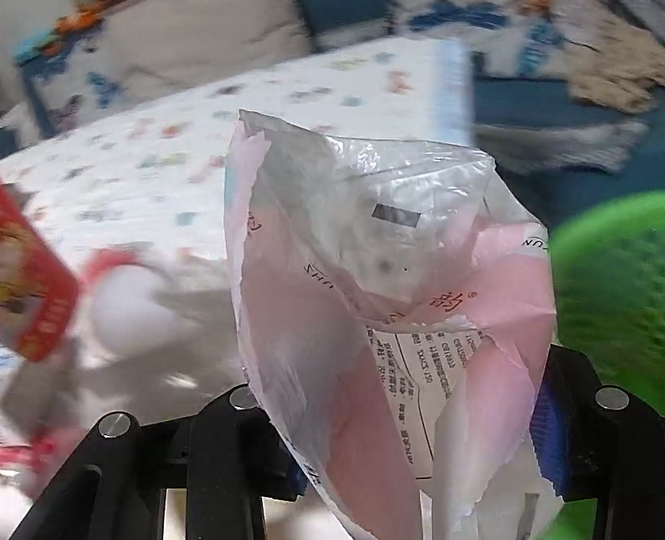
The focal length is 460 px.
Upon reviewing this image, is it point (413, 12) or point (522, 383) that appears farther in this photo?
point (413, 12)

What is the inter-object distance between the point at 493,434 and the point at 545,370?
0.022 metres

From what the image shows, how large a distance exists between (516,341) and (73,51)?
163.9 cm

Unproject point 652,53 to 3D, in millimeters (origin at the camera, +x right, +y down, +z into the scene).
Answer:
(677, -453, 716)

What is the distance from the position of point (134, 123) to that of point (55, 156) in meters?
0.185

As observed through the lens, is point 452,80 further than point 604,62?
No

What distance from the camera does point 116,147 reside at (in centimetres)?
57.9

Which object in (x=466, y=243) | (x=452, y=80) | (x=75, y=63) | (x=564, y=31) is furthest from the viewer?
(x=75, y=63)

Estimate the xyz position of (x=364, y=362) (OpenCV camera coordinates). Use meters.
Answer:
(0.006, 0.019, 0.090)

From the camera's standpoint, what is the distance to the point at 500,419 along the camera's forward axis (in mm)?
73

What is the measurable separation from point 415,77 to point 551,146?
422 mm

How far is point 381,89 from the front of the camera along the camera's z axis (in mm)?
460

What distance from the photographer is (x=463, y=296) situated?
0.310 feet

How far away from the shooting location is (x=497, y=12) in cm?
91.4

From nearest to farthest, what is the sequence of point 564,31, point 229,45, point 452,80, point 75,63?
point 452,80 < point 564,31 < point 229,45 < point 75,63

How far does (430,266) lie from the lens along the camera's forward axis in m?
0.098

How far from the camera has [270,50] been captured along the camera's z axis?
1098 millimetres

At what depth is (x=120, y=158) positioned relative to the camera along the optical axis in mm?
551

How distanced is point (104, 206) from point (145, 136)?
5.30 inches

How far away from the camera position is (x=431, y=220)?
97 mm

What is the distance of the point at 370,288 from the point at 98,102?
1.515 meters

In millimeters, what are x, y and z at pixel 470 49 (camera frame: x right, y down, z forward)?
(312, -515, 938)
